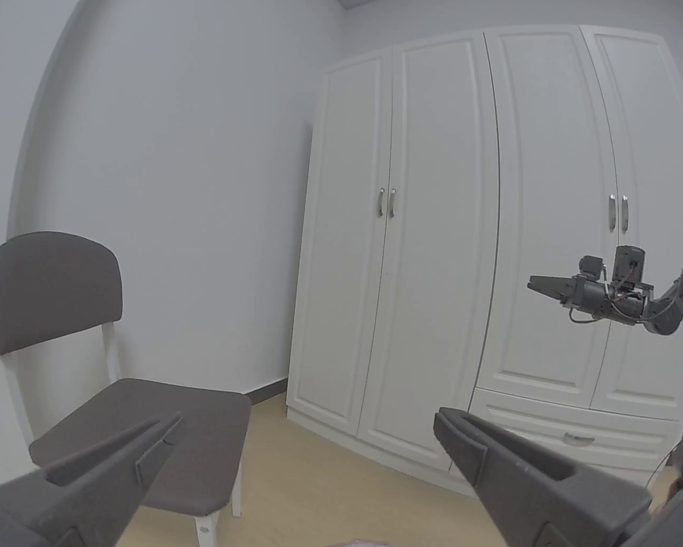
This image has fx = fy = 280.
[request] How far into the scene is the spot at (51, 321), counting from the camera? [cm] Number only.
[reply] 32.5
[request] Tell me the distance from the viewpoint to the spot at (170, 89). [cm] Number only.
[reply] 77.8
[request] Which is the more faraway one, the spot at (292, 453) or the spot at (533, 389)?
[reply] spot at (292, 453)
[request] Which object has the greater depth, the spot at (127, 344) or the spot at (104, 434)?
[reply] spot at (127, 344)
